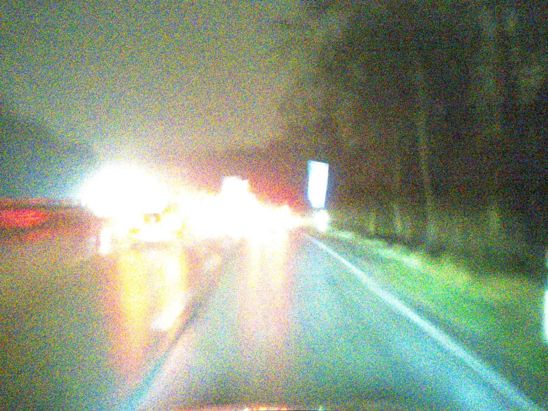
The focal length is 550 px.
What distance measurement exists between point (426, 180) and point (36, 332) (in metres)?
23.7

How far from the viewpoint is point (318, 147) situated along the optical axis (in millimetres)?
32858

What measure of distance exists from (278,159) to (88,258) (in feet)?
66.8

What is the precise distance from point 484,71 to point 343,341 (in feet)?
58.6

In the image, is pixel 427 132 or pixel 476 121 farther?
pixel 427 132

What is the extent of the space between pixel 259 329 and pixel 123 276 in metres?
4.98

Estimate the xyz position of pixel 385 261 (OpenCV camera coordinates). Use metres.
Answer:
(2.81, 1.34, 13.85)

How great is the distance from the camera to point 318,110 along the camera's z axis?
3254 centimetres

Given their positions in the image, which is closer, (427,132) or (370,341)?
(370,341)

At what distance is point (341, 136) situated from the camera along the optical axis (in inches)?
1289

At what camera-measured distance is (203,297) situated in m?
8.61

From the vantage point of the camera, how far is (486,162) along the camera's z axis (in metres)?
18.0

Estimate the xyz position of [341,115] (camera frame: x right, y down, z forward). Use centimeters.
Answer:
(400, -507, 3249)

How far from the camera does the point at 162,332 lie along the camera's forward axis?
6267 millimetres

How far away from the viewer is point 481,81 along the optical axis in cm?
2067

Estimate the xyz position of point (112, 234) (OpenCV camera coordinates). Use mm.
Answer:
(-4740, 794, 16387)

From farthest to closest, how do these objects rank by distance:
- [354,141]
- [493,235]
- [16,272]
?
[354,141] > [493,235] > [16,272]

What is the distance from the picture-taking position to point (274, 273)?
1134 centimetres

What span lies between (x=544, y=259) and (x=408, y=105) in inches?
886

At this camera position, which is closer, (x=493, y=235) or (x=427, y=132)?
(x=493, y=235)

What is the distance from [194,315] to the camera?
23.4 ft

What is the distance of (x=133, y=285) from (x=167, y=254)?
6949mm

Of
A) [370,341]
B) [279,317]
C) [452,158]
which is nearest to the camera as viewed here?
[370,341]
